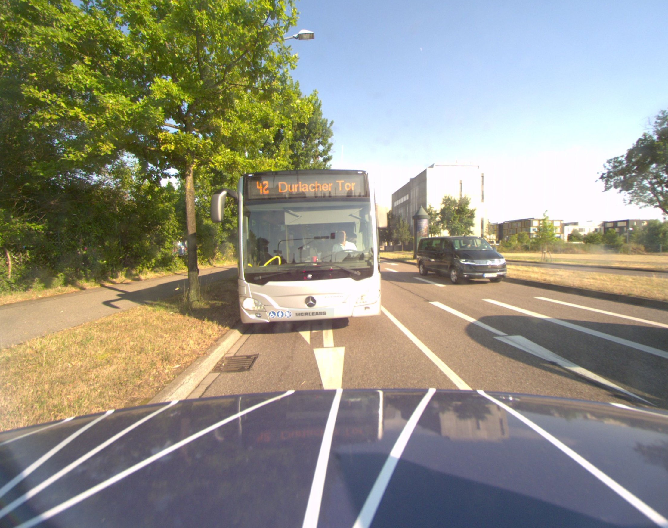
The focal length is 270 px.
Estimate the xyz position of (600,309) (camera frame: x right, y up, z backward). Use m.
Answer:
(6.52, -1.10, -6.58)

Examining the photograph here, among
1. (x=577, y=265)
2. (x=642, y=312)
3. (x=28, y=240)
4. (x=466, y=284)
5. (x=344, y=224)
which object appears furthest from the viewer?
(x=577, y=265)

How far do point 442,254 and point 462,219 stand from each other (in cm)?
3961

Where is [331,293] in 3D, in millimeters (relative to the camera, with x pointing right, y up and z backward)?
(-19, -479, -4600)

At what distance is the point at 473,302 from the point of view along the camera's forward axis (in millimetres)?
7732

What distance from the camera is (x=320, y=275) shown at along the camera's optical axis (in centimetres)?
466

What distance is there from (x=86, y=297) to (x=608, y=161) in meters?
33.0

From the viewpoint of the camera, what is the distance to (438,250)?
12.0m

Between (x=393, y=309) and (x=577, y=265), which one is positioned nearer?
(x=393, y=309)

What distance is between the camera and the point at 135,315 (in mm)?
6568

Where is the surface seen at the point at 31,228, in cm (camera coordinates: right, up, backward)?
(-908, 108, -844)

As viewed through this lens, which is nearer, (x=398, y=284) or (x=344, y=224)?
(x=344, y=224)

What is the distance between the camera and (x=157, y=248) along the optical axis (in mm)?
14933

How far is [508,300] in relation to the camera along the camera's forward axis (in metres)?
7.99

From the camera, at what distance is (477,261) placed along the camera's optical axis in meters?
10.0

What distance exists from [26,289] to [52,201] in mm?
2718

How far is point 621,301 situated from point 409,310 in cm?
528

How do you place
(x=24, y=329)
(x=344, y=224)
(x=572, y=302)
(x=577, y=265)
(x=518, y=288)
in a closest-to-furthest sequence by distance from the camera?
1. (x=344, y=224)
2. (x=24, y=329)
3. (x=572, y=302)
4. (x=518, y=288)
5. (x=577, y=265)

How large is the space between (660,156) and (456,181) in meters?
63.8

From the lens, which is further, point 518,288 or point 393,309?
point 518,288

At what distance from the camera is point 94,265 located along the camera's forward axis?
10031mm

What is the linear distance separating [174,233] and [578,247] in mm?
74026

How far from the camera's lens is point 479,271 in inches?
396
